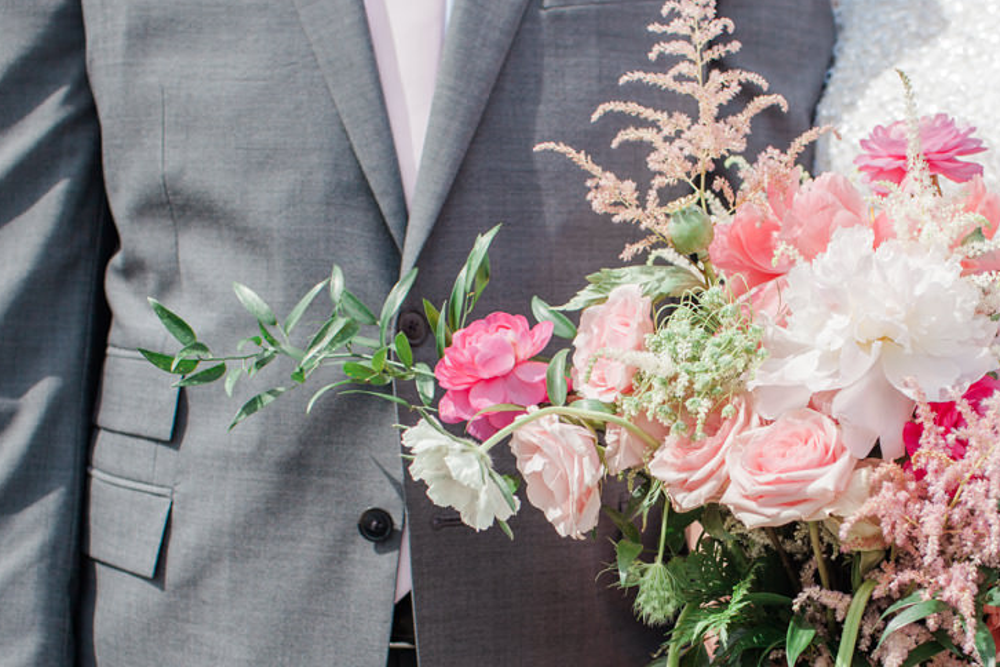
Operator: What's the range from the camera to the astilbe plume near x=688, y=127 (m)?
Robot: 1.093 meters
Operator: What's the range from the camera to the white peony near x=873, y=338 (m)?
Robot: 0.999 meters
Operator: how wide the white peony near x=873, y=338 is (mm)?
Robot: 128 millimeters
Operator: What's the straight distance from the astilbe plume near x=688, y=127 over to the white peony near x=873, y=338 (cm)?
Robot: 18.9 centimeters
